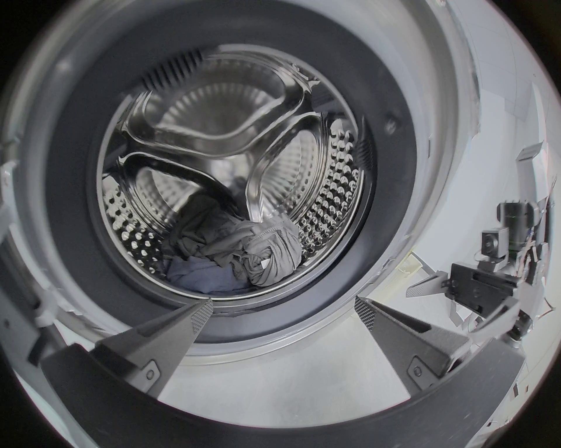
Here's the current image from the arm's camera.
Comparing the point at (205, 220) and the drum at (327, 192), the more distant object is the drum at (327, 192).
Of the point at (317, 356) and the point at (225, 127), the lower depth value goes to the point at (225, 127).
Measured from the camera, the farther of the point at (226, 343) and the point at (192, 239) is the point at (192, 239).
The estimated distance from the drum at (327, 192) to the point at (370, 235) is twenty-five centimetres.
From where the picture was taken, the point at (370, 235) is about eighteen centimetres away.
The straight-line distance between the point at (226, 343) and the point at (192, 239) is twenty centimetres.
